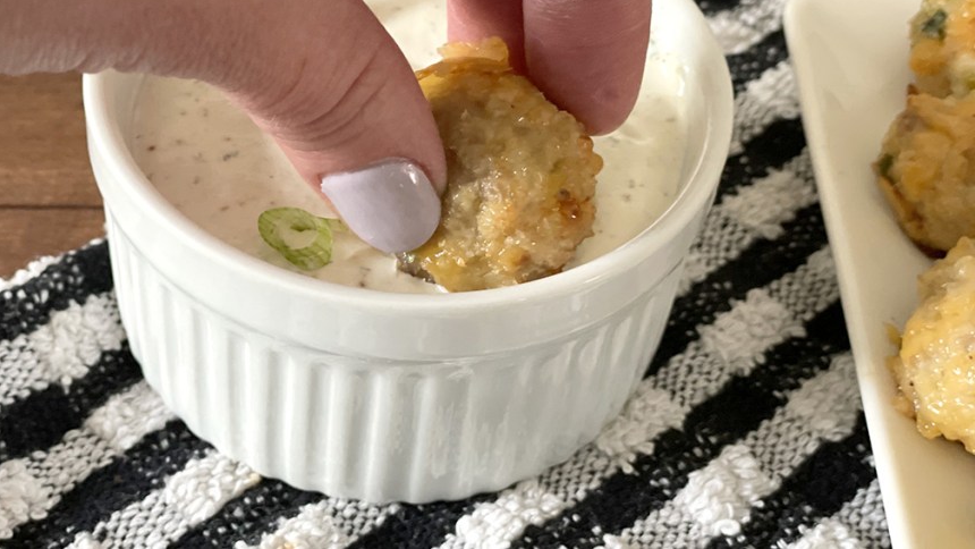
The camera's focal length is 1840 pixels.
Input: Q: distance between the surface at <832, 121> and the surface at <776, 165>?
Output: The real-world distance between the surface at <832, 121> and the surface at <776, 165> is approximately 0.6 inches.
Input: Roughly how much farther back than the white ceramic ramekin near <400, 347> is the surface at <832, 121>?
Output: Taking the white ceramic ramekin near <400, 347> as the reference, the surface at <832, 121> is farther away by 2.8 inches.
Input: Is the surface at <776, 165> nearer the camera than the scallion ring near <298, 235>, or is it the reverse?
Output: For the surface at <776, 165> versus the scallion ring near <298, 235>, closer to the camera is the scallion ring near <298, 235>.
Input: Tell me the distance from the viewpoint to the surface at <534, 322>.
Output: From the lens, the surface at <534, 322> is about 9.6 inches away.
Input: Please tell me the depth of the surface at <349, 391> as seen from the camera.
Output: Along the camera's viewing axis, the surface at <349, 391> is 10.0 inches out.
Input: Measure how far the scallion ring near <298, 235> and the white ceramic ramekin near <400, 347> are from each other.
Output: A string stretched from the scallion ring near <298, 235> to the white ceramic ramekin near <400, 347> would measure 0.9 inches.
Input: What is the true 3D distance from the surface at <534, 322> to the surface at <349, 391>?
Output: The 3D distance between the surface at <534, 322> and the surface at <349, 391> comes to 1.1 inches.
